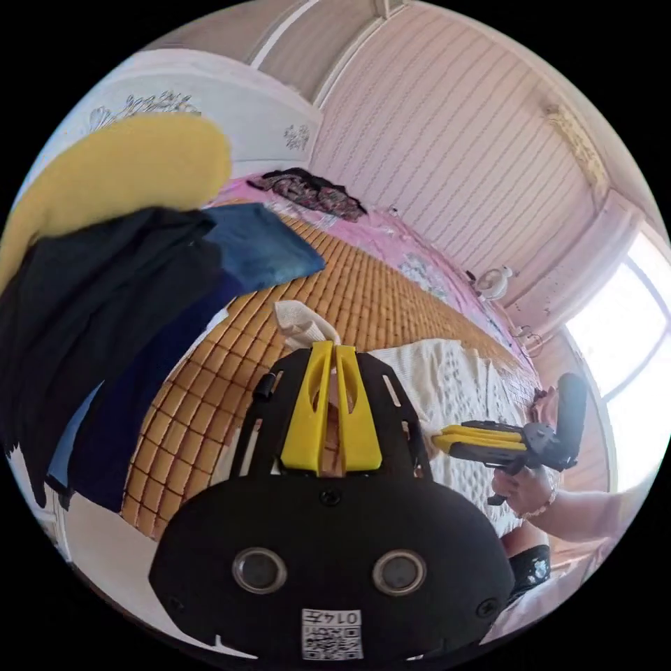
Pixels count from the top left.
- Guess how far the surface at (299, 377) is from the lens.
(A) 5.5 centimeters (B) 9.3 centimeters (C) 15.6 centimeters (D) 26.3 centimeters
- B
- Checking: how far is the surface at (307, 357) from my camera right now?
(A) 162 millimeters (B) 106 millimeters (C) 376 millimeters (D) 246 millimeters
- B
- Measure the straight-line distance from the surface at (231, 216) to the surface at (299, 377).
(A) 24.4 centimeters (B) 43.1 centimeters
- B
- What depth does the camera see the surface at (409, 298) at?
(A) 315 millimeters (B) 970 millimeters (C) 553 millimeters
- C
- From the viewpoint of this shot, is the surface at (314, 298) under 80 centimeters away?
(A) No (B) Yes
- B
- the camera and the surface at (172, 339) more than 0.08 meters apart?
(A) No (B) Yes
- B
